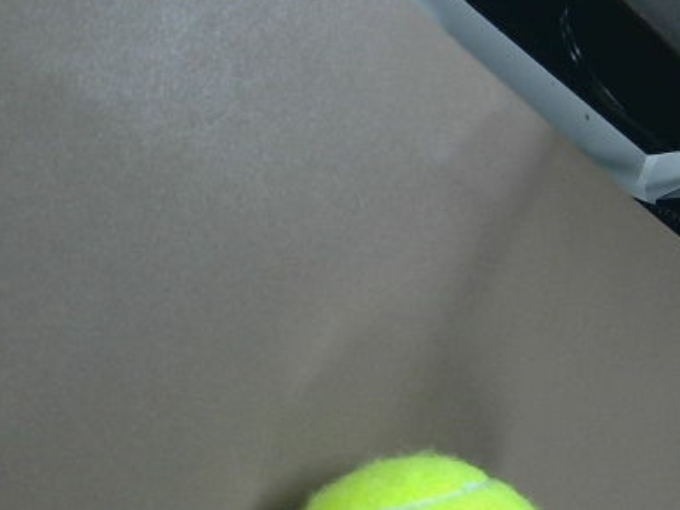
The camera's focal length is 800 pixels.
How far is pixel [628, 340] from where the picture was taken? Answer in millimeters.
The depth of pixel [628, 340] is 262 mm.
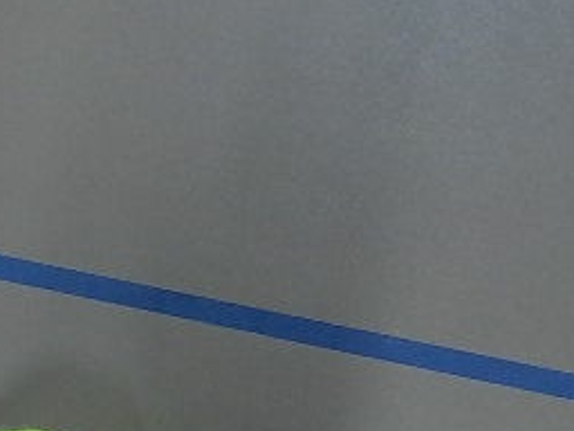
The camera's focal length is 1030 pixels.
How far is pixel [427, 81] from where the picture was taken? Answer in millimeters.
The depth of pixel [427, 81] is 425 mm.
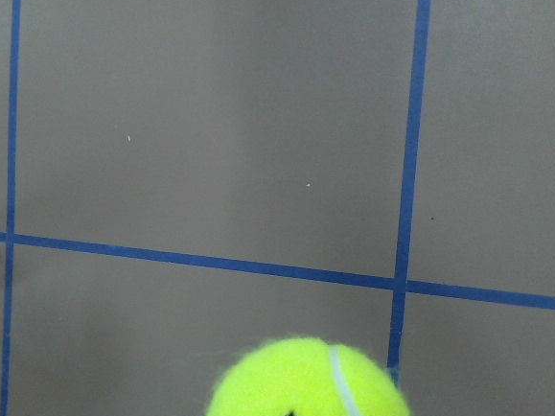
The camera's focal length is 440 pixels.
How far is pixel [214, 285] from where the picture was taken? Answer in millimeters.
The depth of pixel [214, 285] is 409 mm.
